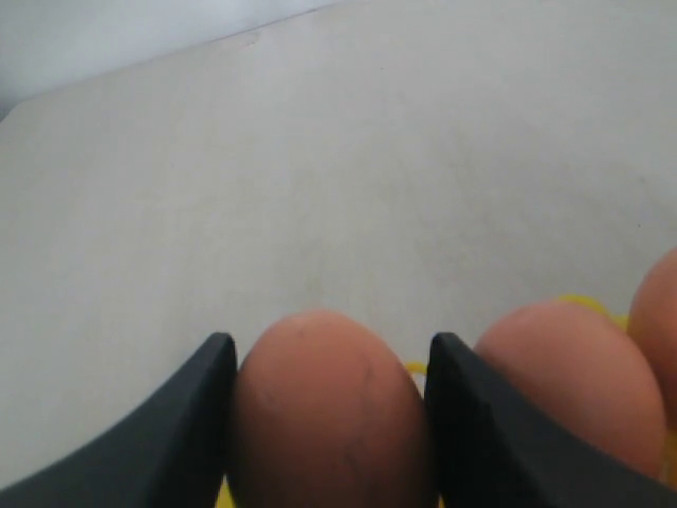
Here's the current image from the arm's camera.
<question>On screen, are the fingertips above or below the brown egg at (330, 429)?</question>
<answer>above</answer>
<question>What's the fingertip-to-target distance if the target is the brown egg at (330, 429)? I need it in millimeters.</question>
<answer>32</answer>
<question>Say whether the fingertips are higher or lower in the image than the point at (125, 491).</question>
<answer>higher</answer>
